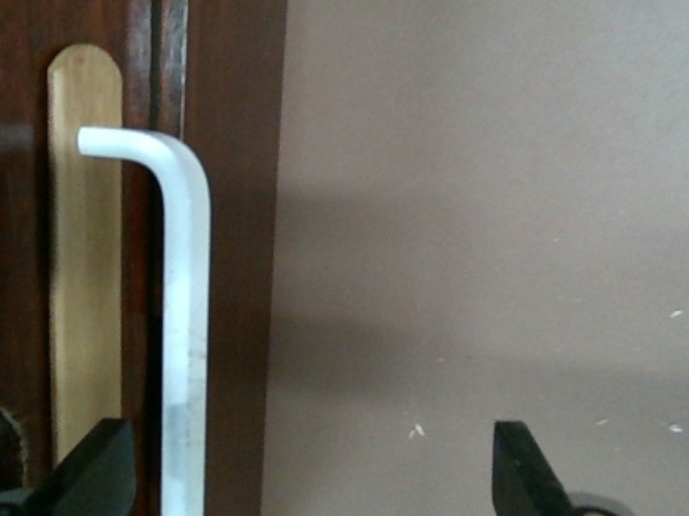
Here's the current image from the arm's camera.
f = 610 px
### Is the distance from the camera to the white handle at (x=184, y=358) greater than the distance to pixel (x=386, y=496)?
no

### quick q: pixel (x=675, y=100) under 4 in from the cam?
no

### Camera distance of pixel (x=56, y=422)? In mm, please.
162

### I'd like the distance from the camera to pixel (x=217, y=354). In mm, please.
246

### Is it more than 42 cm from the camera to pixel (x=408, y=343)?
no

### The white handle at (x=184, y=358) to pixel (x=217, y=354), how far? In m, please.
0.088

